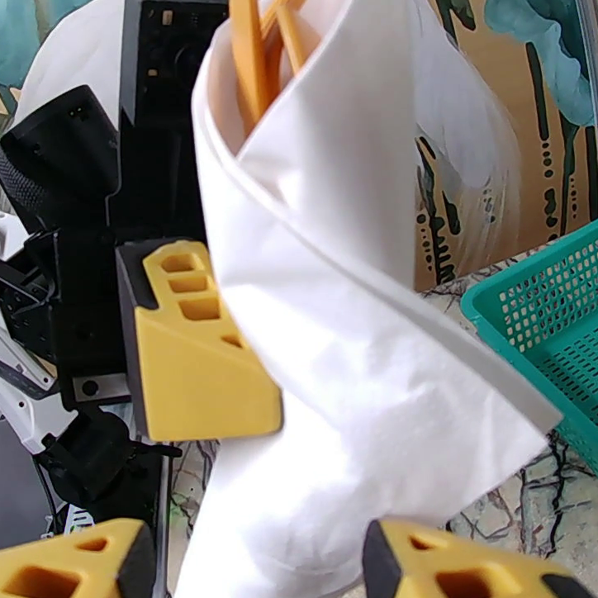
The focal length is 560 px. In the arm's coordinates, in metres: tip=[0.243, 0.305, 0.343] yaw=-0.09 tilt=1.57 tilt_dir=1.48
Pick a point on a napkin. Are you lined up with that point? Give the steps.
Napkin: pixel (322, 296)
Going straight down, the gripper lands at: (303, 555)
Gap right in the image ≈ 0.017 m
Gap up in the image ≈ 0.022 m
Image right, in the arm's axes = (cos(yaw), sin(yaw)) = (cos(-0.09), sin(-0.09)) = (0.996, -0.090)
Image up, in the arm's axes = (-sin(yaw), cos(yaw)) = (0.090, 0.996)
Move = gap right × image right + gap up × image up = 0.017 × (0.996, -0.090) + 0.022 × (0.090, 0.996) = (0.019, 0.020) m
Target = tip + move = (0.243, 0.305) + (0.019, 0.020) = (0.262, 0.325) m
Length of the move = √(0.019² + 0.020²) = 0.028 m
Lined up (within 0.02 m)? 0.028 ≥ 0.02, so no
